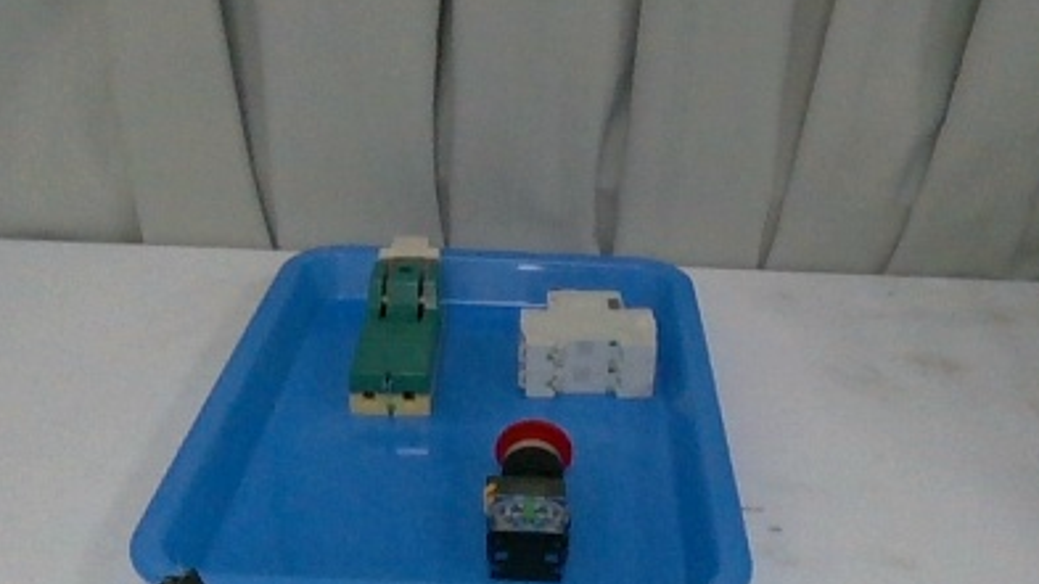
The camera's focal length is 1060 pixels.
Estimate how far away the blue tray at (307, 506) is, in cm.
51.9
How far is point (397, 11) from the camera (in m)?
0.643
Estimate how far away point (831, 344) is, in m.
0.665
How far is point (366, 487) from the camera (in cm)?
53.1
